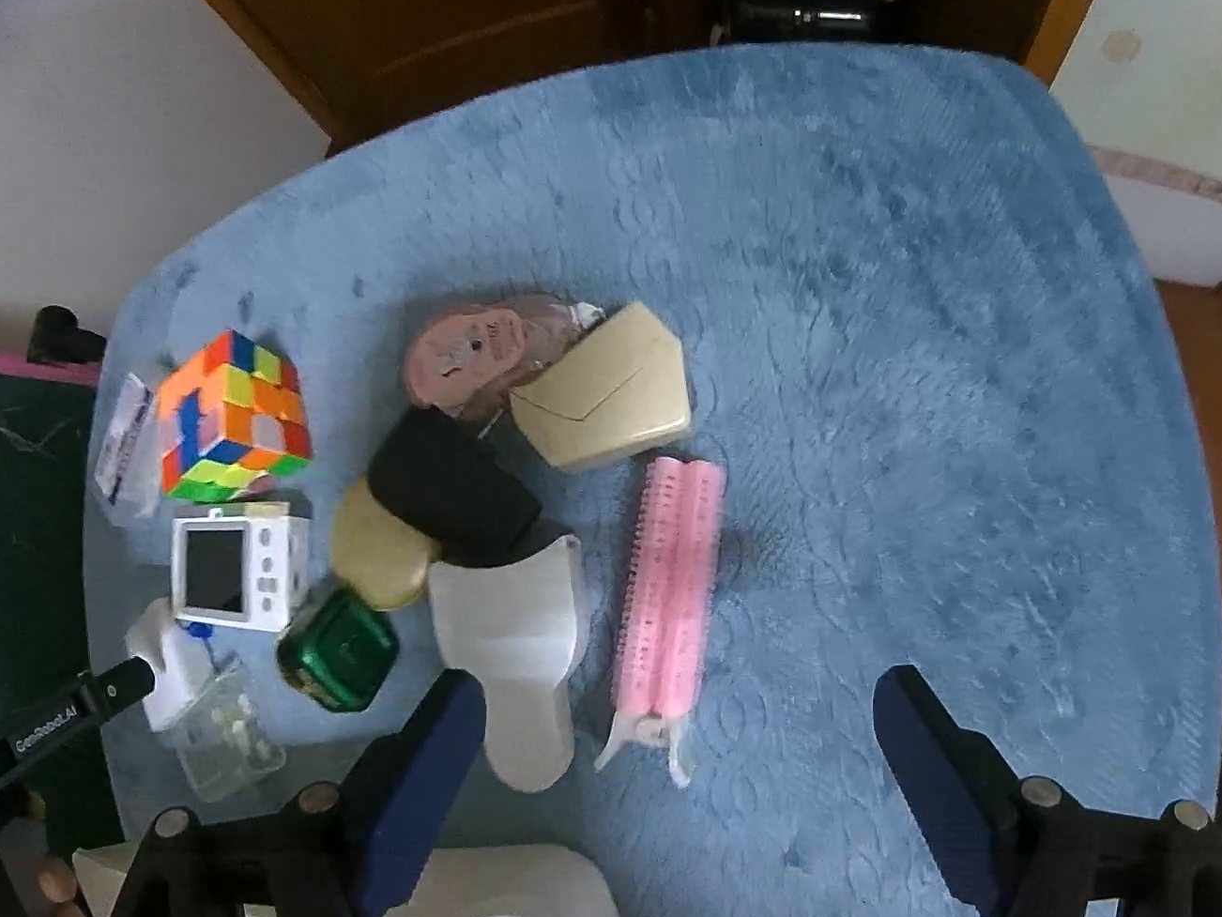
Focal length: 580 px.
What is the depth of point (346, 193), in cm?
24.1
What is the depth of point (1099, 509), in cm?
18.1
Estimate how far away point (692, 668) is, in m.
0.178
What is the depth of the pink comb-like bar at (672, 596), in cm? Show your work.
True size ~ 9.2 cm
Opposite edges: (646, 744), (696, 461)
Size in pixels = sqrt((696 - 646)**2 + (744 - 461)**2) = 287 px
Distance = focal length * true size / size in pixels = 580 * 9.2 / 287 = 18.6 cm
